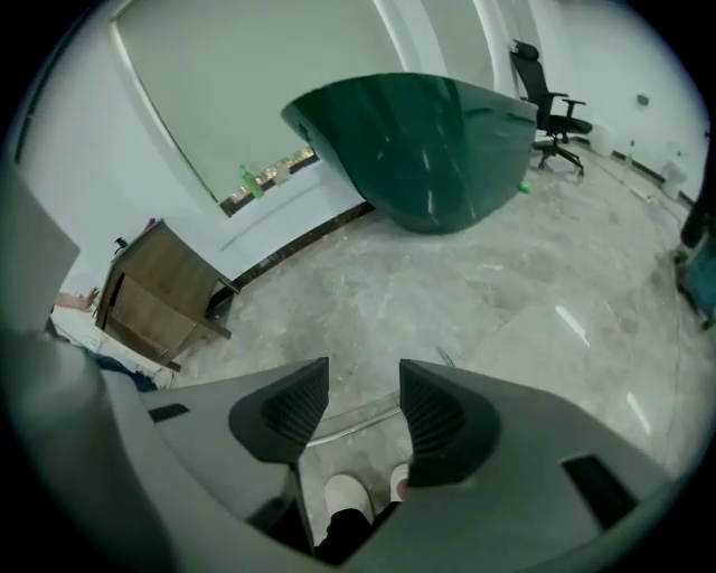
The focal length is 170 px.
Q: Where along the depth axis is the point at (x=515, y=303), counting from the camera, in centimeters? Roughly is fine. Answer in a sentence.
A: In camera coordinates, the point at (x=515, y=303) has a depth of 44cm.
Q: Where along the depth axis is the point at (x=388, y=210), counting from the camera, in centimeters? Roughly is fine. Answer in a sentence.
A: In camera coordinates, the point at (x=388, y=210) has a depth of 71cm.
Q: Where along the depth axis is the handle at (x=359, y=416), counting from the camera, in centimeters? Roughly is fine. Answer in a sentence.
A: In camera coordinates, the handle at (x=359, y=416) has a depth of 41cm.
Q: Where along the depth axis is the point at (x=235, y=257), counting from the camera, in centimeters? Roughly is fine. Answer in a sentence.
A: In camera coordinates, the point at (x=235, y=257) has a depth of 101cm.
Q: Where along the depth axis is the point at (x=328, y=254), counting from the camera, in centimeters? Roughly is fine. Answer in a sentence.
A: In camera coordinates, the point at (x=328, y=254) has a depth of 98cm.
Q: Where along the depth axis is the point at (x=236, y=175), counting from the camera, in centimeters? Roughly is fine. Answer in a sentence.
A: In camera coordinates, the point at (x=236, y=175) has a depth of 84cm.
